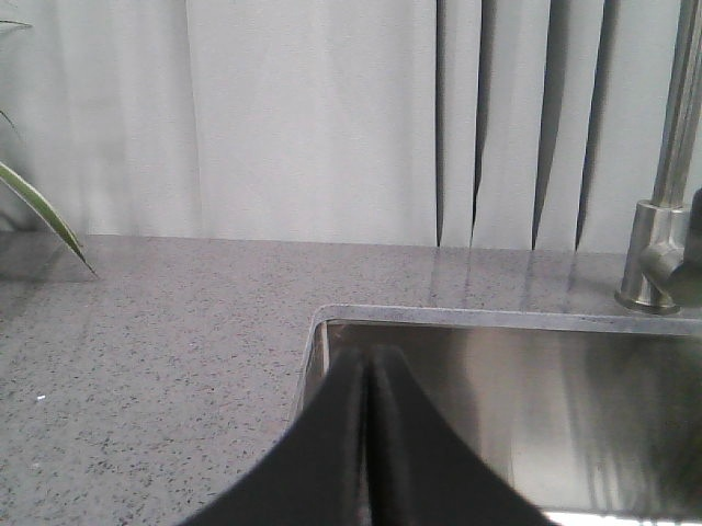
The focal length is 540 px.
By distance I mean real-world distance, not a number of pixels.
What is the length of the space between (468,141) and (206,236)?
1.034 feet

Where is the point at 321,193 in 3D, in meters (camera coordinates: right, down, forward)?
(-0.015, -0.050, 0.611)

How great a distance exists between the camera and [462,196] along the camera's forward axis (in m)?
0.602

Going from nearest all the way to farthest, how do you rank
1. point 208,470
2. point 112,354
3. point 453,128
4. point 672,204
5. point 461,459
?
point 461,459, point 208,470, point 112,354, point 672,204, point 453,128

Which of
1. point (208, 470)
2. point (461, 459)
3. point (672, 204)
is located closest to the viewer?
point (461, 459)

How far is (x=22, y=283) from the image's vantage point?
50.1 cm

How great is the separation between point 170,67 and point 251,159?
12.6 cm

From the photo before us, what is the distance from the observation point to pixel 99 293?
0.479 metres

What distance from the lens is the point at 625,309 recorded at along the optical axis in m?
0.467

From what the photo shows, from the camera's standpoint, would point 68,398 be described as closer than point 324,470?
No

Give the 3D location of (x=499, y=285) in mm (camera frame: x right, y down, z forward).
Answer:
(155, 45, 510)

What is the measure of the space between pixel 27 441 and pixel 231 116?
38.5 cm

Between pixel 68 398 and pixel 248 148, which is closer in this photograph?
pixel 68 398

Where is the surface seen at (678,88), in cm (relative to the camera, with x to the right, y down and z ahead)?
(26.7, -11.6, 42.2)

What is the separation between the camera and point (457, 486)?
60 millimetres

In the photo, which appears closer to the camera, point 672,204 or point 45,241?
point 672,204

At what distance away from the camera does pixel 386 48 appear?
0.564 meters

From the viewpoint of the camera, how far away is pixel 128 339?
1.320 feet

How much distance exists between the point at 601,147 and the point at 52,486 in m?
0.562

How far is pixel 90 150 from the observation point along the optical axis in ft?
2.001

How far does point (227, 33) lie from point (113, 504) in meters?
0.456

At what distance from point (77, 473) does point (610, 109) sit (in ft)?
1.846

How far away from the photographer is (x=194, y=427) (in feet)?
1.007
